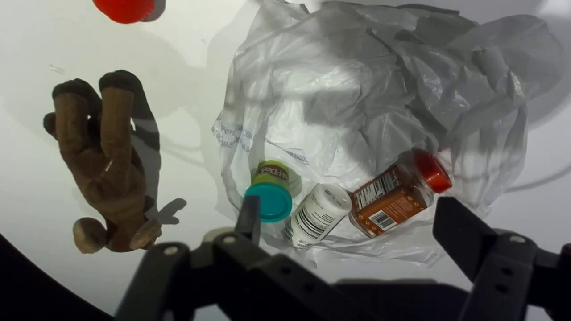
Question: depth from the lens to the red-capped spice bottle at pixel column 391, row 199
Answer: Measured from the camera, the red-capped spice bottle at pixel column 391, row 199 is 33.6 cm away.

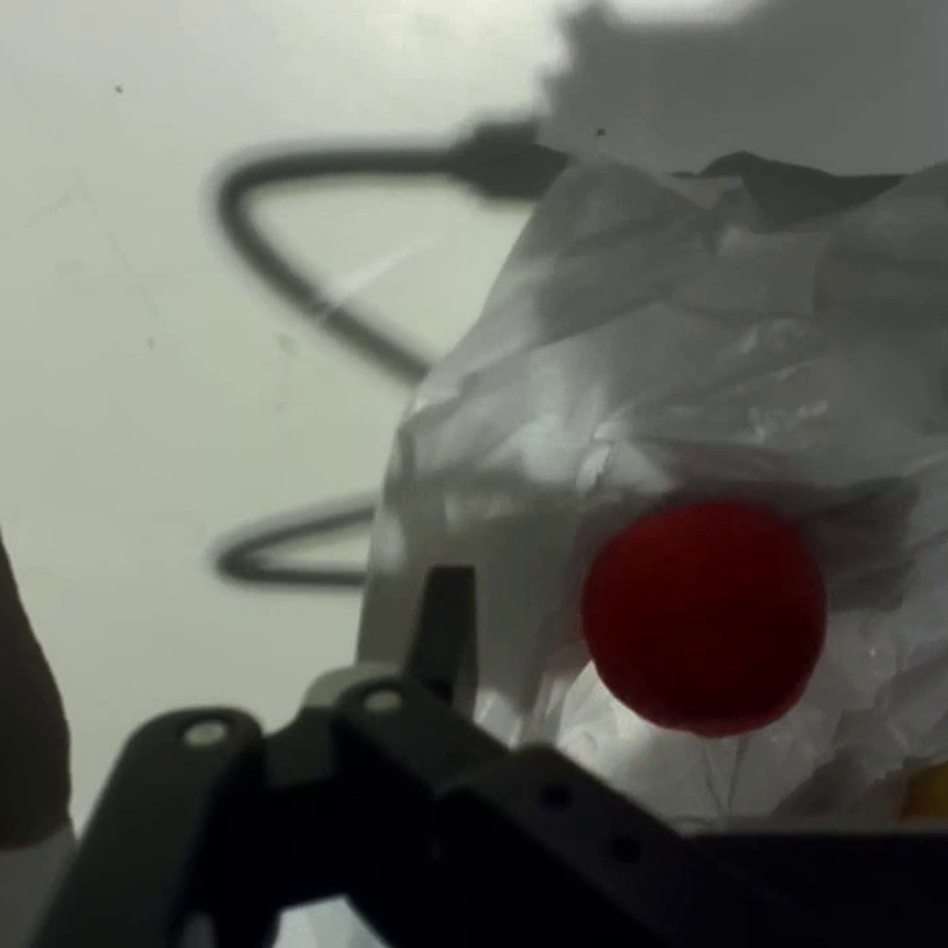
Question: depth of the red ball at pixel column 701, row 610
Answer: Measured from the camera, the red ball at pixel column 701, row 610 is 17.5 cm away.

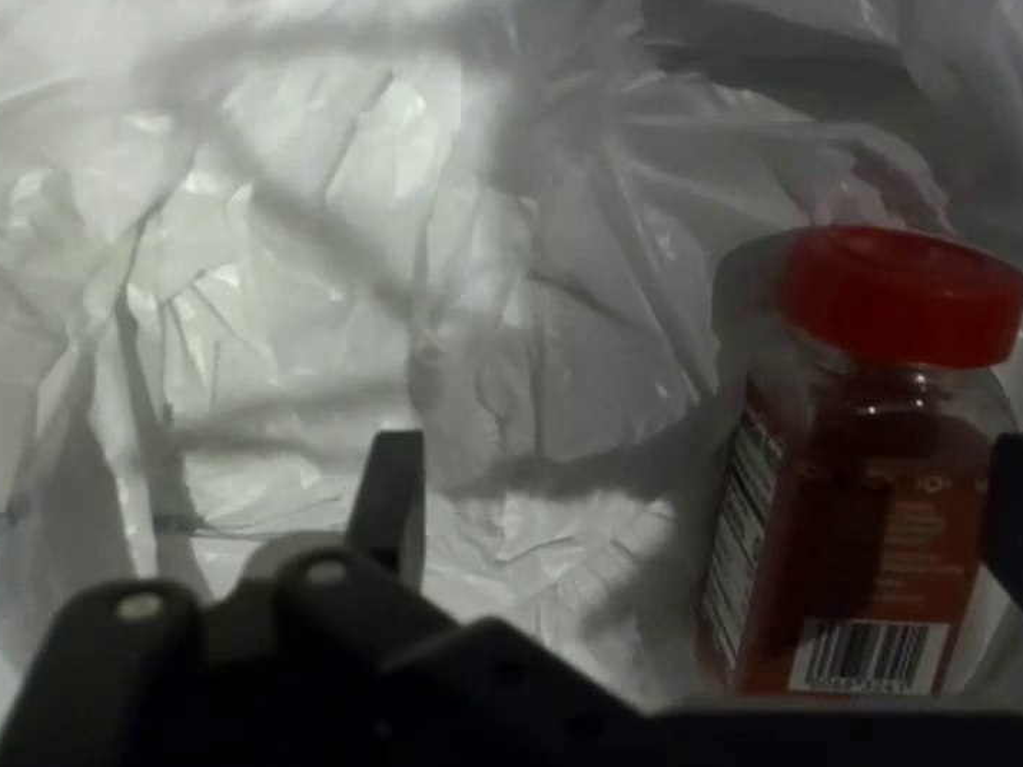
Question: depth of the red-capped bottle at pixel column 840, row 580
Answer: Measured from the camera, the red-capped bottle at pixel column 840, row 580 is 20.0 cm away.

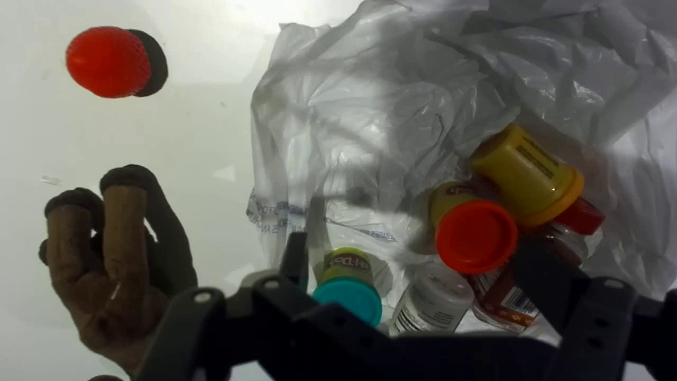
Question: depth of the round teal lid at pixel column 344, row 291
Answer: Measured from the camera, the round teal lid at pixel column 344, row 291 is 26.8 cm away.

